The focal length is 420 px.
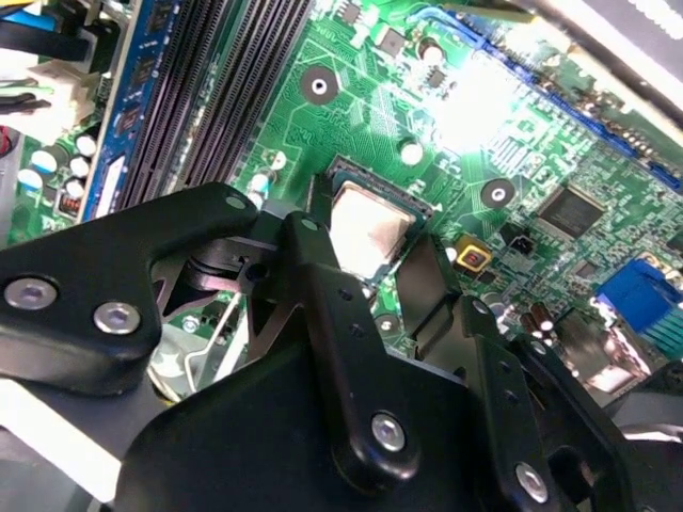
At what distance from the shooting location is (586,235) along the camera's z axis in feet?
0.542

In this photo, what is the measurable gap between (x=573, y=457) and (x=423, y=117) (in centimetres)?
10.6

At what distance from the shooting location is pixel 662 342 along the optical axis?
6.20 inches

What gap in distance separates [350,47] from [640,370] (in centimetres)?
15.6

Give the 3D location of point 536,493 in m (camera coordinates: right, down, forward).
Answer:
(0.031, 0.038, 0.066)

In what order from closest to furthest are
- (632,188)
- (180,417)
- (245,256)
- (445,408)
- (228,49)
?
1. (180,417)
2. (445,408)
3. (245,256)
4. (228,49)
5. (632,188)

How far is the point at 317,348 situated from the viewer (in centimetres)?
7.6

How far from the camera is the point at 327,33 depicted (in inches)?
4.99

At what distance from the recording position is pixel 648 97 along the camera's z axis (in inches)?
2.78

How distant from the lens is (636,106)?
6.8cm

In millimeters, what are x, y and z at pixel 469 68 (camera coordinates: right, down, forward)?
(40, -58, 132)

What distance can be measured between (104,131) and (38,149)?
0.048 m

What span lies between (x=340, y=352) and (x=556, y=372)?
0.072 meters

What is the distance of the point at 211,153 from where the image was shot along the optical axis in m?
0.144

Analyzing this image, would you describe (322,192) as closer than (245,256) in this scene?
No

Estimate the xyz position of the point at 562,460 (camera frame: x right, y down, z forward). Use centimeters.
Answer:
(5.2, 4.8, 9.7)

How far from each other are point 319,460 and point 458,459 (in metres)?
0.027

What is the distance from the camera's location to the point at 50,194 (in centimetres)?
15.4

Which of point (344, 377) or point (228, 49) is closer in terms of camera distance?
point (344, 377)

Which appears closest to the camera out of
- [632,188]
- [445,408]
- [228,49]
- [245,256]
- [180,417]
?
[180,417]

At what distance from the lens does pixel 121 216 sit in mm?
83

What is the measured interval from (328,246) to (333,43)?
66 millimetres

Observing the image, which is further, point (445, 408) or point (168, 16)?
point (168, 16)
